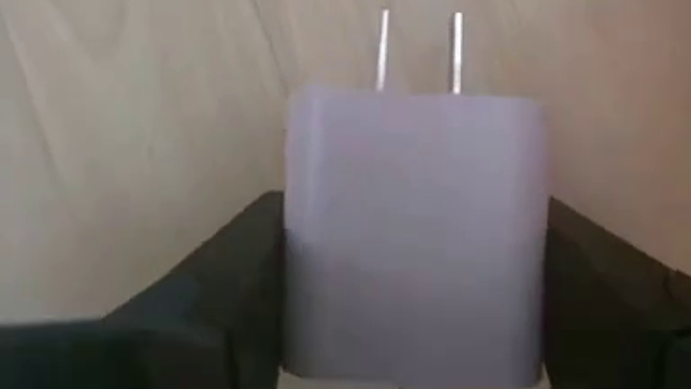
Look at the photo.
- Determine the physical width of the pinkish-white cube.
- 3.8 cm
